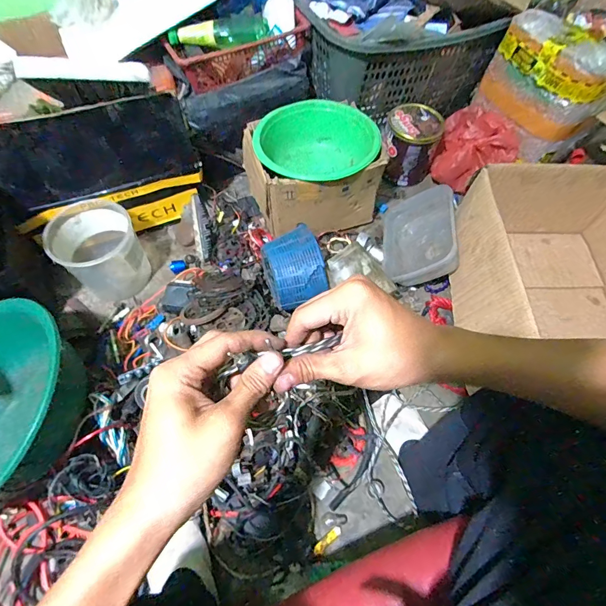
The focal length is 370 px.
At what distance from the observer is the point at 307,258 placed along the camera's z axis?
72.4 centimetres

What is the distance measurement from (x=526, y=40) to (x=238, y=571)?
126.2 cm

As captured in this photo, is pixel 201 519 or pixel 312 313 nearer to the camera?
pixel 312 313

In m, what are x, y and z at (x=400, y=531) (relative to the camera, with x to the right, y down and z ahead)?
(0.170, 0.400, 0.645)

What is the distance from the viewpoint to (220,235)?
0.92 meters

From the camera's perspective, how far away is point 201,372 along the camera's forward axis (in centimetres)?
23.9

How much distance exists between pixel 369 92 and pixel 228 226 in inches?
19.36

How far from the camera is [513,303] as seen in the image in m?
0.66

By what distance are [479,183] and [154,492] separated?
32.91 inches

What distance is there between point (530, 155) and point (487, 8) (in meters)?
0.36

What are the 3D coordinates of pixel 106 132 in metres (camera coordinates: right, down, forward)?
(-0.395, -0.343, 0.741)

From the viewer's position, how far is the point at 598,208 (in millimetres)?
871

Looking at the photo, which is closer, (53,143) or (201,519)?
(201,519)

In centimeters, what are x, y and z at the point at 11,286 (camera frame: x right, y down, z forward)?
(-56.3, -3.2, 71.1)

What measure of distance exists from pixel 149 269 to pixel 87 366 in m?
0.27

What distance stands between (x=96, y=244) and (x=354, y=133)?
719 millimetres

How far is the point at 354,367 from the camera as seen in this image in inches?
9.94

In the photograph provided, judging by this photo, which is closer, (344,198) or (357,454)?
(357,454)

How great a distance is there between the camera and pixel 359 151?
87.7cm

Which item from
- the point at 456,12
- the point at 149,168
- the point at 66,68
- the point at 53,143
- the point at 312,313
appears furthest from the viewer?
the point at 456,12

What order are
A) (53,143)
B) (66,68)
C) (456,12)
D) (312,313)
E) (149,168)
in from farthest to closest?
(456,12), (149,168), (53,143), (66,68), (312,313)

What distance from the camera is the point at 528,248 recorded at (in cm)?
93.0

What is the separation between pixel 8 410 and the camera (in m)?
0.71
